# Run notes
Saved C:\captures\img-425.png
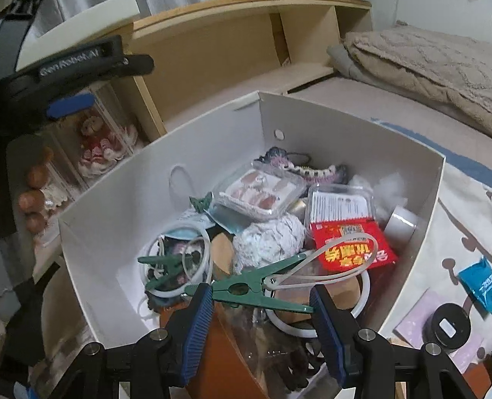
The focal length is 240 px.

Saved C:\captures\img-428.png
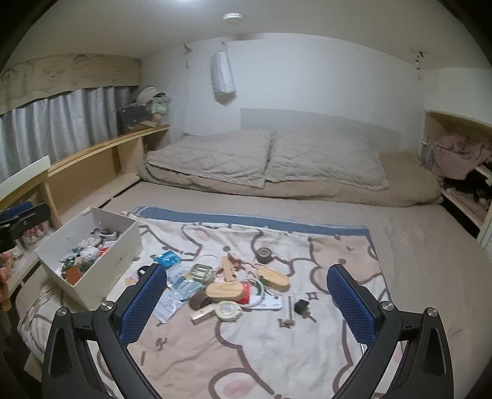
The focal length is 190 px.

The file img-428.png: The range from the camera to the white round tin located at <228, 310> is 37 cm.
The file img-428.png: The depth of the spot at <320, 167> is 88 cm.
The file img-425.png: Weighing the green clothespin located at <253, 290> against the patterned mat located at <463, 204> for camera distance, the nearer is the green clothespin.
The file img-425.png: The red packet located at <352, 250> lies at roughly 17 cm from the camera.
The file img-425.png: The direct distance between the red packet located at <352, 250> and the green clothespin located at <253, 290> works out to 10 cm.
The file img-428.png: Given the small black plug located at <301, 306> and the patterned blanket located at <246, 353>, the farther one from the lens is the small black plug.
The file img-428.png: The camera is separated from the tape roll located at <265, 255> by 52 cm.
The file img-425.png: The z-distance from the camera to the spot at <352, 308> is 14 cm.
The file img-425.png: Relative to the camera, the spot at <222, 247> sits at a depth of 22 cm.
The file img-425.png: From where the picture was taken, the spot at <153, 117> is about 42 cm away.
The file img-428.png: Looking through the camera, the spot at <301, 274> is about 47 cm away.
